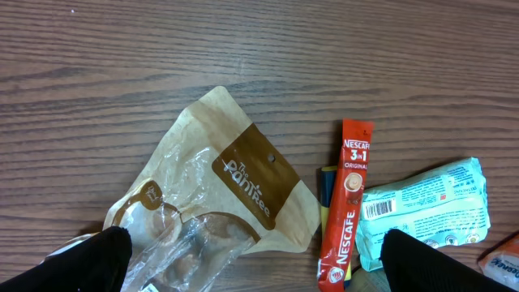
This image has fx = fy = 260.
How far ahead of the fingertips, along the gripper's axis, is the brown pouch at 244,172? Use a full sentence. Depth-wise, along the approach, the brown pouch at 244,172 lies in front of the fingers by 0.107 meters.
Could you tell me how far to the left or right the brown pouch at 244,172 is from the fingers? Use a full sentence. The off-center distance of the brown pouch at 244,172 from the gripper centerline is 0.011 meters to the left.
